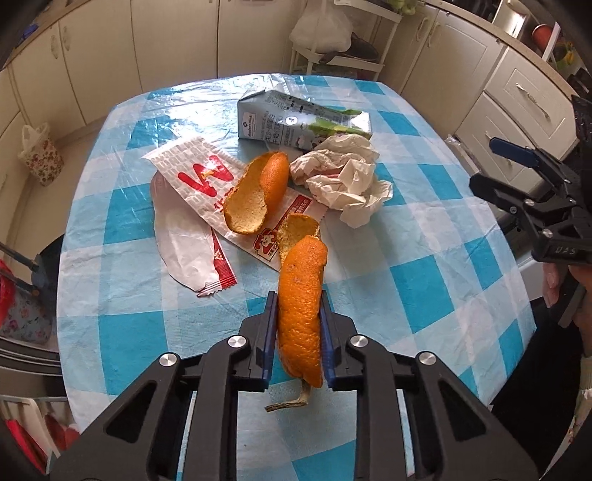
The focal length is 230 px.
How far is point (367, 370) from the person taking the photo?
0.061 metres

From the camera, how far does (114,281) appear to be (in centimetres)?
12.4

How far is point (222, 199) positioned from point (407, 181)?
0.190 m

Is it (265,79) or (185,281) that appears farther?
(265,79)

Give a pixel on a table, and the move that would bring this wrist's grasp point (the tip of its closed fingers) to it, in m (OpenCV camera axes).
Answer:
[425, 281], offset (0.111, -0.001, 0.037)

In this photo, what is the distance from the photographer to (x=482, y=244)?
0.201m

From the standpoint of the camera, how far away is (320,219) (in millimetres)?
177

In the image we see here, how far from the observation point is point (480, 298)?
0.167 meters

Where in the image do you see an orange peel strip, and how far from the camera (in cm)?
(302, 310), 11.1 cm

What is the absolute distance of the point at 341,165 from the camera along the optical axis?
0.572ft

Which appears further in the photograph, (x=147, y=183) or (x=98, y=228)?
(x=147, y=183)

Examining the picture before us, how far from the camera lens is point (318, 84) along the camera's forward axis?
0.959ft

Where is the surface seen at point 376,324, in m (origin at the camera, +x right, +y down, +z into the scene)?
(0.058, 0.059, 0.145)

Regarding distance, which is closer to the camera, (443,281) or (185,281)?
(185,281)

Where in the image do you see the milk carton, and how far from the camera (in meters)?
(296, 118), 0.183 meters

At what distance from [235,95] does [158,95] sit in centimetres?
11.7

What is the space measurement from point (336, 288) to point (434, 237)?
0.119m

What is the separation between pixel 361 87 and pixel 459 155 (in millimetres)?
525

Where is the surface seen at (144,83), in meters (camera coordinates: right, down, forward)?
(-0.684, -0.716, 0.677)

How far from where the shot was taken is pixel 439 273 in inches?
6.83
